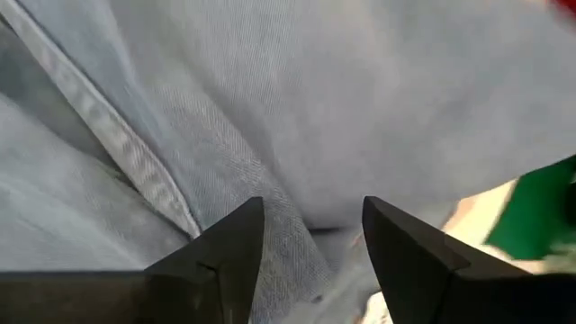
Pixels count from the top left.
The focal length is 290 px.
How far is point x=379, y=243 from where the picture was taken?
a: 9.3 cm b: 5.8 cm
=> a
Seen from the camera, which is farther off, point x=535, y=177 or point x=249, y=245?
a: point x=535, y=177 b: point x=249, y=245
=> a
Now find how far point x=40, y=307 is from point x=379, y=243.
a: 12.7 cm b: 8.3 cm c: 19.4 cm
=> b
Where along the depth axis is point x=238, y=198, counting from the camera?
a: 5.8 cm b: 11.6 cm
=> b
What is the distance between the camera and point x=206, y=240?
a: 10.4 cm b: 15.6 cm c: 23.3 cm d: 7.0 cm
=> d
